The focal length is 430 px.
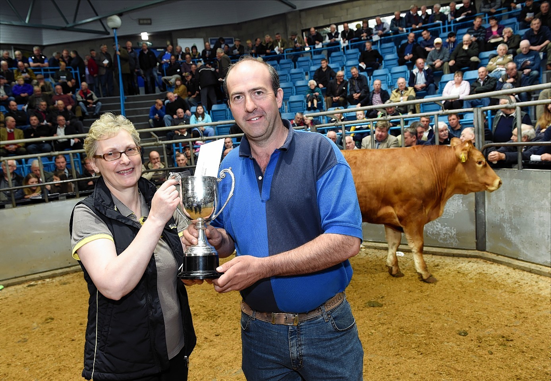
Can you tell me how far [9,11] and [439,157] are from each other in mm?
19319

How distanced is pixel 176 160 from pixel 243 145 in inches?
253

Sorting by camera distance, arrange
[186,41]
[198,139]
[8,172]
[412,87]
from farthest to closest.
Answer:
1. [186,41]
2. [412,87]
3. [198,139]
4. [8,172]

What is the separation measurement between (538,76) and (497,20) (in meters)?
3.81

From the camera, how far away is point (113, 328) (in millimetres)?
1790

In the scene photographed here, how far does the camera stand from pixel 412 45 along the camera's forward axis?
1262cm

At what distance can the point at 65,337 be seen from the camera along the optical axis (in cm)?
450

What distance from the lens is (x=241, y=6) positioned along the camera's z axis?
19.9 metres

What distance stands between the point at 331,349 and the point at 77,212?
1.19 meters

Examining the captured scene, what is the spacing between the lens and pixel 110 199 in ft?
6.20

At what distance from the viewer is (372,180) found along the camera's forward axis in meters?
5.36

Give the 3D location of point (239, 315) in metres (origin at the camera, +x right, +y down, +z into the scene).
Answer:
(-0.40, 1.38, 4.74)

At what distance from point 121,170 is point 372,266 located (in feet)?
15.5

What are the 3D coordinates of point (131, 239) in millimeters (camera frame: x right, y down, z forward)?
(-613, 210, 1822)

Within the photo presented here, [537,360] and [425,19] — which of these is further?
[425,19]

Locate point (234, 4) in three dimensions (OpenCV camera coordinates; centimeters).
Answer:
(-193, -870, 2002)

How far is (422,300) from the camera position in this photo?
4.70m

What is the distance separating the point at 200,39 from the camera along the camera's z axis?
2012 centimetres

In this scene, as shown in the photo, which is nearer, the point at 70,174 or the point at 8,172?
the point at 8,172

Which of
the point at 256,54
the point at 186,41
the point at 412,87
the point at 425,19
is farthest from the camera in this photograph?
the point at 186,41

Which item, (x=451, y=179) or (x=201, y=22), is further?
(x=201, y=22)

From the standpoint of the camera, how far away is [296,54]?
54.9 ft

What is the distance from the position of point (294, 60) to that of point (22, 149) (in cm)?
1022
